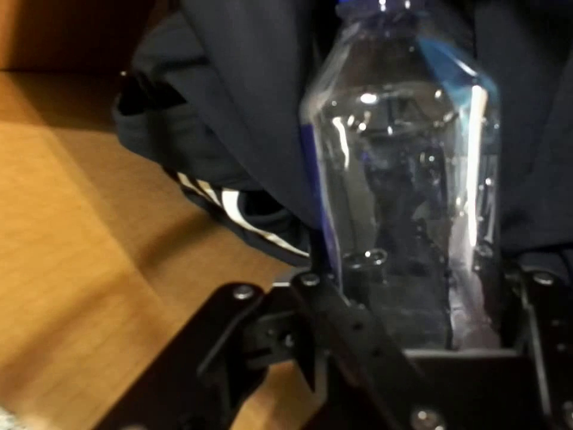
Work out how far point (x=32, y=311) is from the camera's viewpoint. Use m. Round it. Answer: roughly 0.14m
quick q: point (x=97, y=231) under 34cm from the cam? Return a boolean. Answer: true
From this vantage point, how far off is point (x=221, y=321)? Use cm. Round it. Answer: roughly 11cm
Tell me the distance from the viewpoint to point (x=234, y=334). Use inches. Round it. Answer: roughly 4in
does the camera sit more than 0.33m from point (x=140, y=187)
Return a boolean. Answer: false
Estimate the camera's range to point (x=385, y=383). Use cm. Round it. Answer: roughly 8cm
